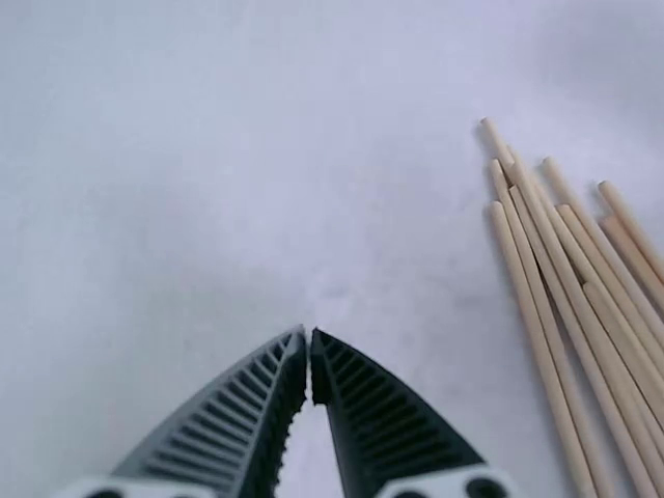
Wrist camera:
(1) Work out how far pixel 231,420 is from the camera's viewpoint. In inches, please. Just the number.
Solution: 4
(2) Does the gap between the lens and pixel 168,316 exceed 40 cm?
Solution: no
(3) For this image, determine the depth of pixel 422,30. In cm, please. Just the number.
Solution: 25
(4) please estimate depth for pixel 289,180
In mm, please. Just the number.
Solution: 225
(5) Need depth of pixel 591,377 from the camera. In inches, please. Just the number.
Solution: 7
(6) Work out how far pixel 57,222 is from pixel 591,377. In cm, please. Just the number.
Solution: 25
